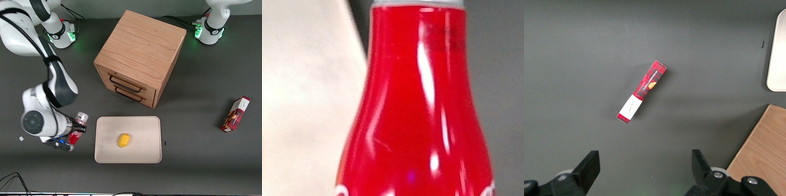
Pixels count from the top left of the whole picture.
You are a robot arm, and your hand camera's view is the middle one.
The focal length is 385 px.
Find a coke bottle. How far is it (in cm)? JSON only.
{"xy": [416, 180], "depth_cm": 10.0}
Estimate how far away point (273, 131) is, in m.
0.325
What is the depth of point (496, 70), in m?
0.309
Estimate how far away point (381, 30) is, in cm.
10.3
